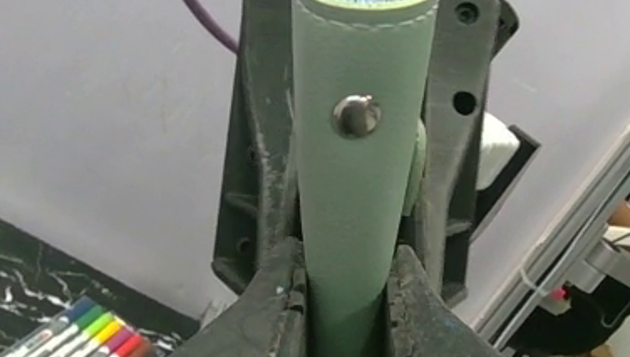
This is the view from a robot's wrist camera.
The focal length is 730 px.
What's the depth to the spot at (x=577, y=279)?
Its depth is about 81.2 centimetres.
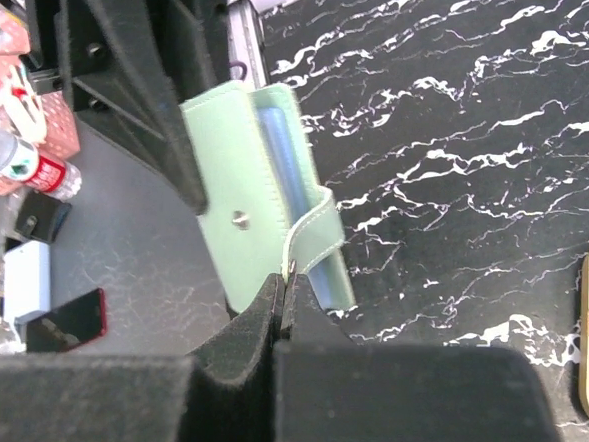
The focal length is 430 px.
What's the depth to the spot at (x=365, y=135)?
Its depth is about 57.4 centimetres.
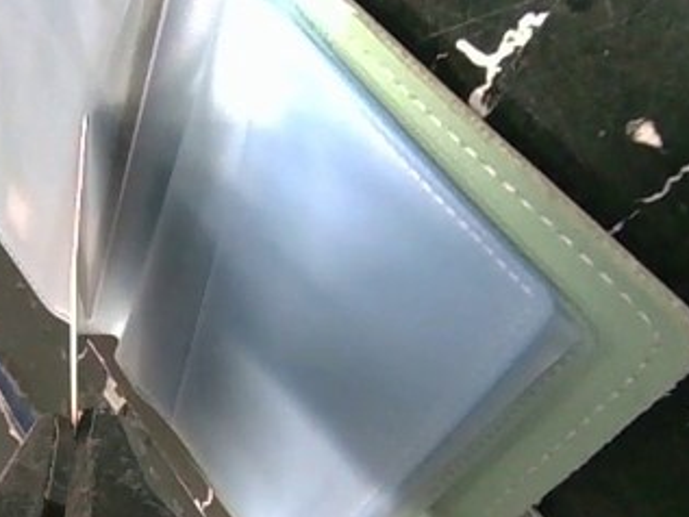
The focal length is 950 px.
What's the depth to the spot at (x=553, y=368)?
Its depth is about 11.9 centimetres.
